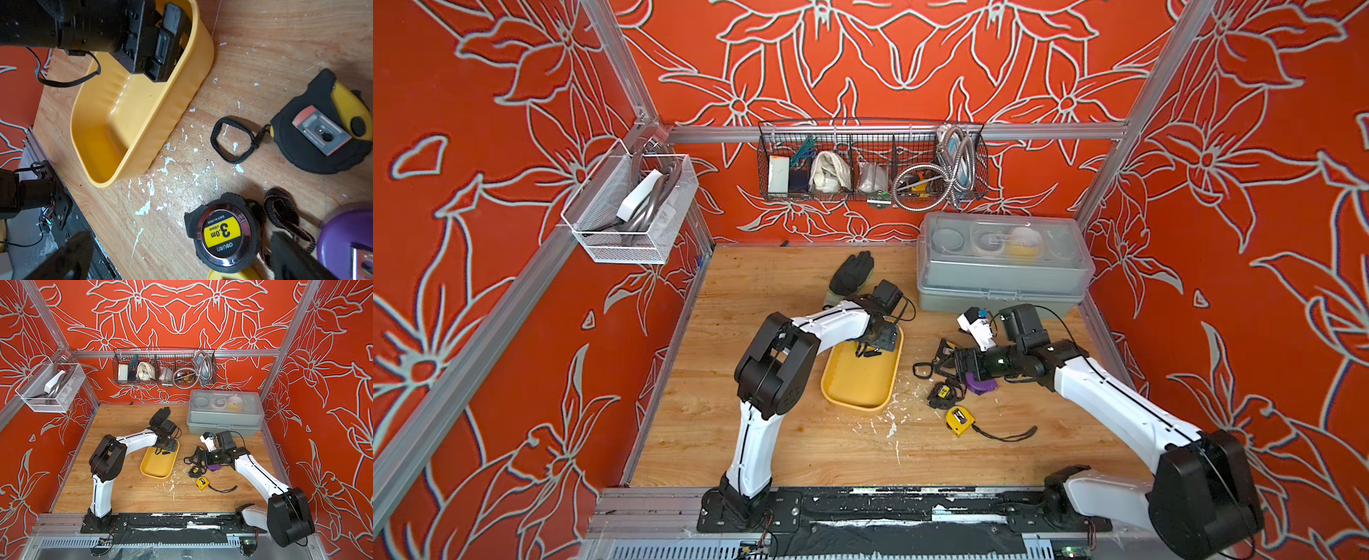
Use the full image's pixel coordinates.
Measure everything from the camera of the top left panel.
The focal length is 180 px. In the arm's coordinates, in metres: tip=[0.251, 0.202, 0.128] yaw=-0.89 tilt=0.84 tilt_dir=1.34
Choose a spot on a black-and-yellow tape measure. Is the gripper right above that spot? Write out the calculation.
Black-and-yellow tape measure: pixel (324, 127)
Where the gripper would land: (237, 213)
Gap right in the picture ≈ 0.067 m
Gap up in the picture ≈ 0.064 m
Picture right, in the arm's axes = (cos(yaw), sin(yaw)) = (cos(-0.89), sin(-0.89)) = (0.629, -0.777)
Picture up, in the arm's axes = (-sin(yaw), cos(yaw)) = (0.777, 0.629)
Move = gap right · picture right + gap up · picture up = 0.067 · (0.629, -0.777) + 0.064 · (0.777, 0.629) = (0.092, -0.012) m
Target = tip + move = (0.251, 0.202) + (0.092, -0.012) = (0.343, 0.190) m
Distance to move = √(0.092² + (-0.012)²) = 0.093 m
Lined up (within 0.02 m)? 0.093 ≥ 0.02, so no
